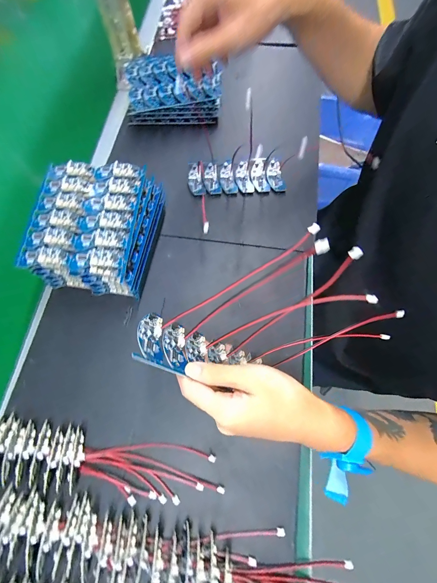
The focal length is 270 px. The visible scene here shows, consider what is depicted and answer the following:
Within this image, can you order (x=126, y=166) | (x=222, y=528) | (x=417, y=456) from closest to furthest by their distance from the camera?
(x=417, y=456) → (x=222, y=528) → (x=126, y=166)

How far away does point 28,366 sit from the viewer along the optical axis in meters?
0.352

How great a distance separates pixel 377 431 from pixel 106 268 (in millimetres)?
325

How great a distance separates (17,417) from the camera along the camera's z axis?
0.325m

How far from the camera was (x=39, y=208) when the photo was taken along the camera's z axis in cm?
35.4

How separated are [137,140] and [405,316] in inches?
19.96

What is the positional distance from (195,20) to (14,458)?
1.653ft

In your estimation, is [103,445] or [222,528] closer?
[222,528]

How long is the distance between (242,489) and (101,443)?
0.172 m

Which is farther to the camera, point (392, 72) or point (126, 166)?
point (126, 166)

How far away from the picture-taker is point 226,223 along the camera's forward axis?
1.473 ft

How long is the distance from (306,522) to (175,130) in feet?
1.992

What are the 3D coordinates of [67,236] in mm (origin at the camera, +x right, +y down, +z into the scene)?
(-187, -68, 332)

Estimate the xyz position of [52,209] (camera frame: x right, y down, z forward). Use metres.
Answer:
(-0.216, -0.107, 0.349)

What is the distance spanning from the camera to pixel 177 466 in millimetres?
310

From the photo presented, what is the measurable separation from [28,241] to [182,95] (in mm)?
343

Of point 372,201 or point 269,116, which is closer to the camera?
point 372,201

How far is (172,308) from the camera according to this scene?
1.277ft

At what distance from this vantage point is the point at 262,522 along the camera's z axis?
0.951ft

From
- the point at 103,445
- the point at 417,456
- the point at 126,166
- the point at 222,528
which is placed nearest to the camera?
the point at 417,456

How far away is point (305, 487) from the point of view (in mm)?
304

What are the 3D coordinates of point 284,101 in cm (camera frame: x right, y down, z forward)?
(15.2, -43.5, 61.4)

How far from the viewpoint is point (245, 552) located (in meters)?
0.279
